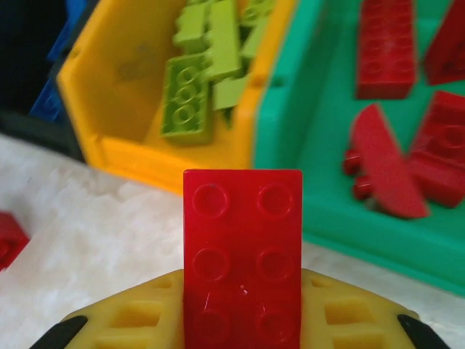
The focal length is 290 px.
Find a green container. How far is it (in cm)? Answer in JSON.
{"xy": [302, 97], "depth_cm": 14.3}
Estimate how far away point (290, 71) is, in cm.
12.0
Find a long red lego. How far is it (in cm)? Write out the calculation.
Location: (375, 156)
Edge pixels: (356, 180), (402, 158)
Apparent size = √((402 − 356)² + (180 − 158)²) = 51 px
Physical size ≈ 2.5 cm
Distance = focal length × physical size ÷ apparent size = 290 × 2.5 ÷ 51 = 14.2 cm
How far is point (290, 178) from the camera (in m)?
0.072
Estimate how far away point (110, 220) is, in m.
0.220
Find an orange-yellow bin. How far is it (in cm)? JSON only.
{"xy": [110, 76], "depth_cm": 18.3}
